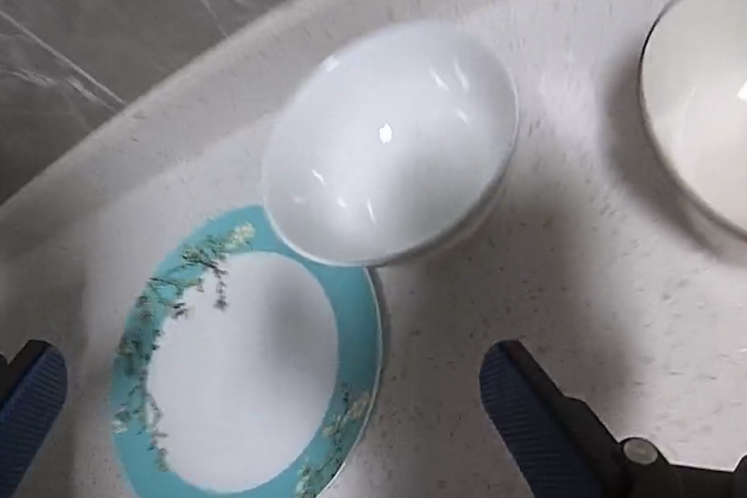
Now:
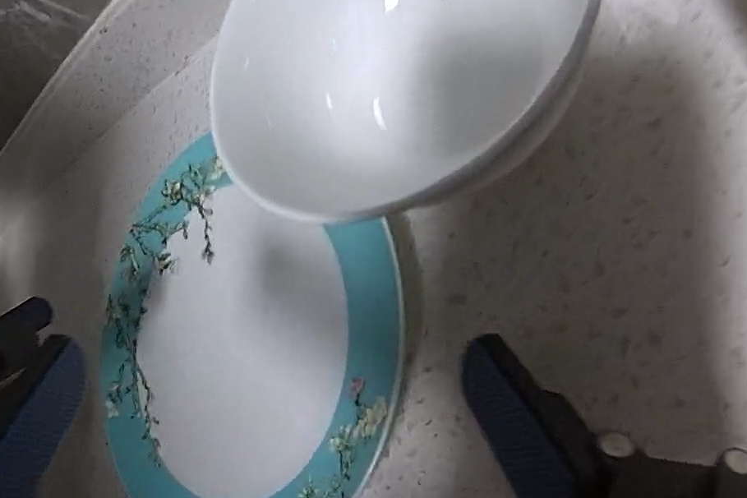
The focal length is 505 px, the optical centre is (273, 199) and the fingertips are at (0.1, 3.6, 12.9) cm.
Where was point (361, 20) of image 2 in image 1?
[364, 144]
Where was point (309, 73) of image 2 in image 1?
[328, 174]
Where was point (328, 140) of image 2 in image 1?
[336, 221]
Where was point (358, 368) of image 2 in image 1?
[346, 376]
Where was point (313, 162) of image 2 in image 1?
[329, 230]
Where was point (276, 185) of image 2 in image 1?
[305, 240]
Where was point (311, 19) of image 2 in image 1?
[331, 140]
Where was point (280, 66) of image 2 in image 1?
[311, 166]
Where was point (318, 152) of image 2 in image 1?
[332, 224]
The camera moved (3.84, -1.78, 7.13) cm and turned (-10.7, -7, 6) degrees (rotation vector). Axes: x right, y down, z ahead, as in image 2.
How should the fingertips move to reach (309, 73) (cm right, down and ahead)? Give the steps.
Same point in image 1: (328, 174)
Lens distortion: small
Corrected for the turn = (328, 174) rotated by (10.7, 7, -6) degrees = (386, 67)
Disparity in x = 386 - 309 = 77 px
Pixels from centre = 386 - 273 = 113 px
Depth = (focal length * move right - pixels from centre * move ahead) / disparity = (505 * 3.84 - 113 * 7.13) / 77 = (1939.2 - 805.69) / 77 = 1133.51 / 77 = 14.7 cm
Right of the camera = (x - centre x) * depth / focal length = (309 - 273) * 14.7 / 505 = 1.0 cm
Down from the camera = (y - centre y) * depth / focal length = (73 - 199) * 14.7 / 505 = -3.7 cm
Offset = (right, down, depth) - fingertips = (1.0, -3.7, 14.7) - (0.1, 3.6, 12.9) = (0.9, -7.3, 1.8) cm
Would the fingertips close on that exact spot? no
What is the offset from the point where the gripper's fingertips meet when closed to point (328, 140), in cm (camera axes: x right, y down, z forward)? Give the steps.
Same point in image 1: (336, 221)
Lens distortion: small
Corrected for the turn = (336, 221) rotated by (10.7, 7, -6) degrees = (398, 115)
Disparity in x = 398 - 328 = 70 px
Pixels from centre = 398 - 273 = 125 px
Depth = (focal length * move right - pixels from centre * move ahead) / disparity = (505 * 3.84 - 125 * 7.13) / 70 = (1939.2 - 891.25) / 70 = 1047.95 / 70 = 15.0 cm
Right of the camera = (x - centre x) * depth / focal length = (328 - 273) * 15.0 / 505 = 1.6 cm
Down from the camera = (y - centre y) * depth / focal length = (140 - 199) * 15.0 / 505 = -1.8 cm
Offset = (right, down, depth) - fingertips = (1.6, -1.8, 15.0) - (0.1, 3.6, 12.9) = (1.5, -5.4, 2.1) cm
Would the fingertips close on that exact spot? no
